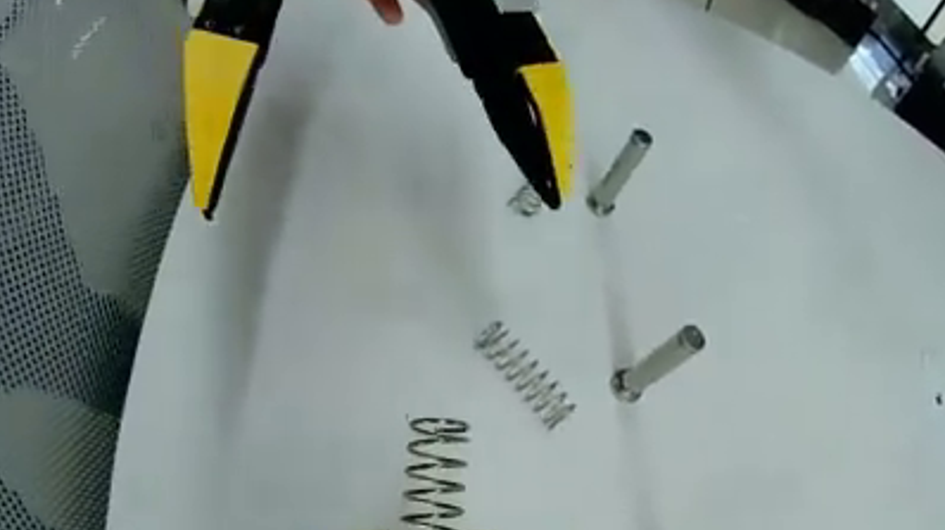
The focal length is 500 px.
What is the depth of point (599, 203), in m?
0.28
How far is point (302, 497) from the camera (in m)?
0.19
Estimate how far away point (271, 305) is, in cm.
22.5
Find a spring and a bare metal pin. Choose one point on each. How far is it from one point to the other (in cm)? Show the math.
Spring: pixel (497, 345), depth ≈ 23.1 cm
Bare metal pin: pixel (687, 341), depth ≈ 17.2 cm
Difference in the image plane ≈ 6.6 cm
Depth difference = 23.1 − 17.2 = 5.9 cm
Distance = √(difference in the image plane² + depth difference²) = √(6.6² + 5.9²) = 8.9 cm
